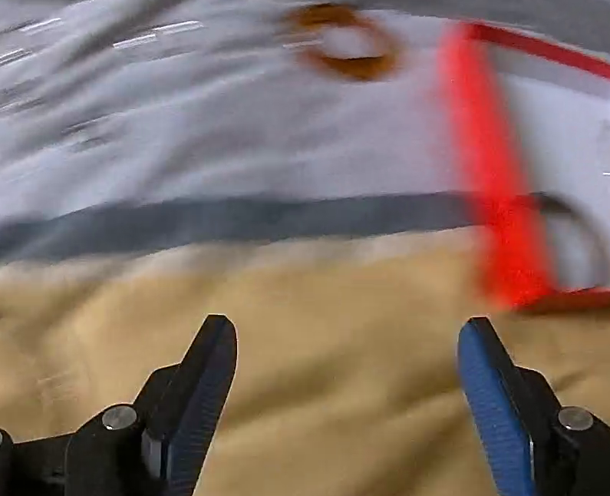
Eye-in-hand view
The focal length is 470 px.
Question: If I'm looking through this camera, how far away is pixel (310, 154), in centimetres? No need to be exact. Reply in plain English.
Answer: I'd say 25 centimetres.

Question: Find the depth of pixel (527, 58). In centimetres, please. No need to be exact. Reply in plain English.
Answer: Maybe 32 centimetres.

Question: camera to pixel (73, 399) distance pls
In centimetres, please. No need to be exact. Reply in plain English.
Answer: About 16 centimetres.

